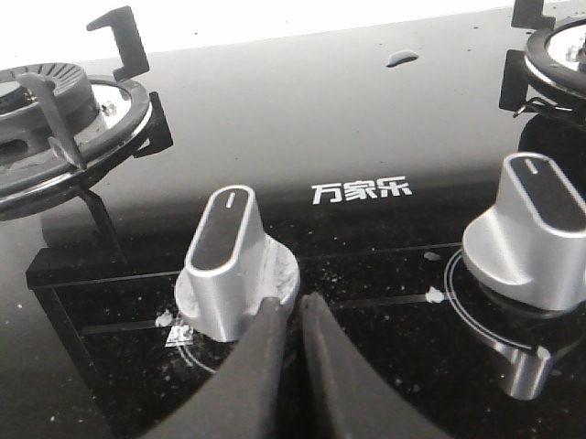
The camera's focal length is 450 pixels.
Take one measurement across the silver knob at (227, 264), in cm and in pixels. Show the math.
True size ≈ 3.8 cm
Edges: (175, 297), (272, 238)
Apparent size = √((272 − 175)² + (297 − 238)²) = 114 px
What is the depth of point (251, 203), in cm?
14.8
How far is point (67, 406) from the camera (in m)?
0.15
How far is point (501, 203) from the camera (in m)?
0.15
